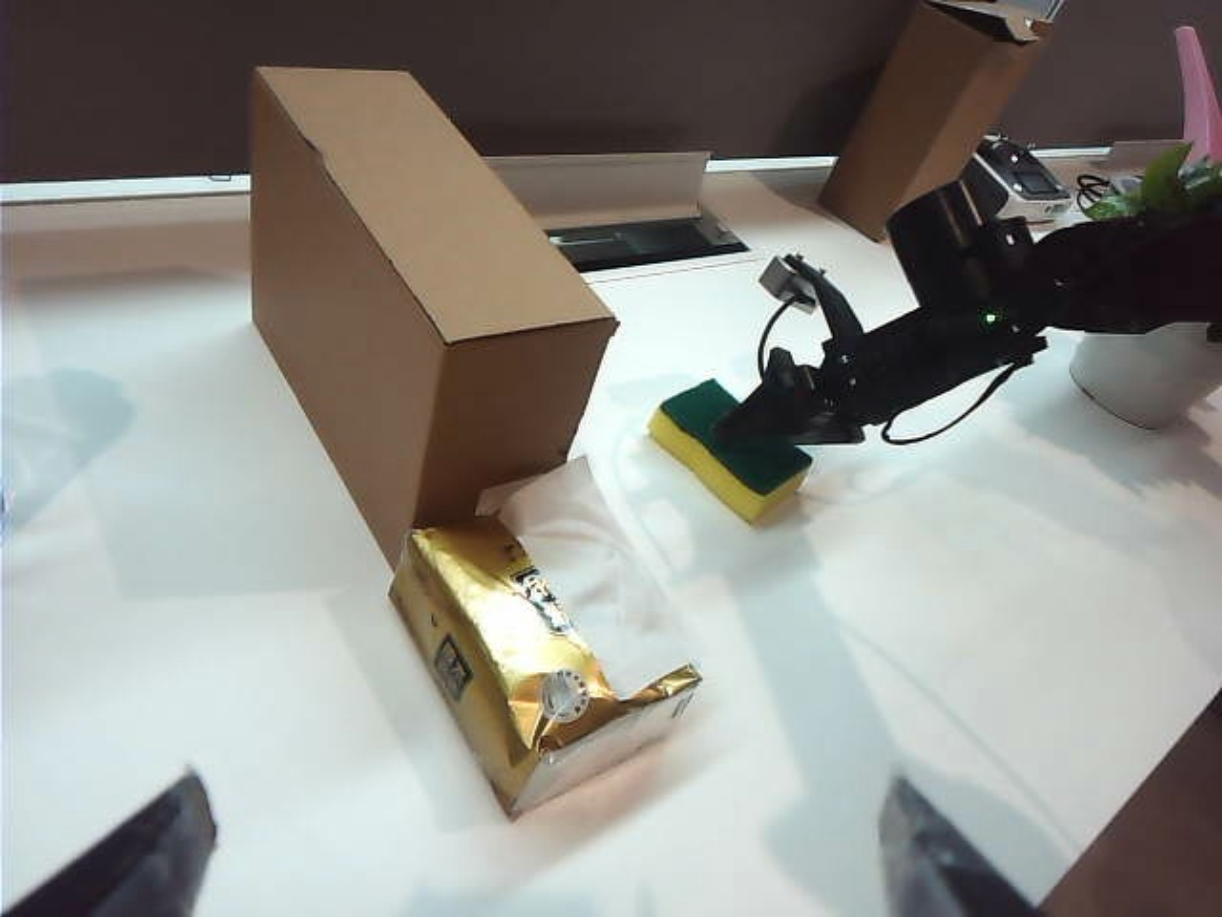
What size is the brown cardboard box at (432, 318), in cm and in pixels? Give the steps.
True span ~ 25.5 cm
Edge pixels: (294, 70), (521, 477)
Span in the image = sqrt((521 - 294)**2 + (477 - 70)**2) = 466 px
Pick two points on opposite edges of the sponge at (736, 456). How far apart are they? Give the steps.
True span ~ 11.0 cm
Edge pixels: (666, 400), (787, 496)
Span in the image = sqrt((787 - 666)**2 + (496 - 400)**2) = 154 px
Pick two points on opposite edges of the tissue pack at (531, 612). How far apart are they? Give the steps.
True span ~ 13.7 cm
Edge pixels: (481, 518), (612, 762)
Span in the image = sqrt((612 - 481)**2 + (762 - 518)**2) = 277 px
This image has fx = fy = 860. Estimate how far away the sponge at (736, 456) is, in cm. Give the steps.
Distance from the camera = focal length * true span / span in the image = 860 * 11.0 / 154 = 61.4 cm
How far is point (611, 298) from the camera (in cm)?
75.0
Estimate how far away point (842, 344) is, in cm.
57.6
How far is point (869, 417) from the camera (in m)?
0.574
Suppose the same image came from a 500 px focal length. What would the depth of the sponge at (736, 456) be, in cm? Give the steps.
Distance from the camera = focal length * true span / span in the image = 500 * 11.0 / 154 = 35.7 cm
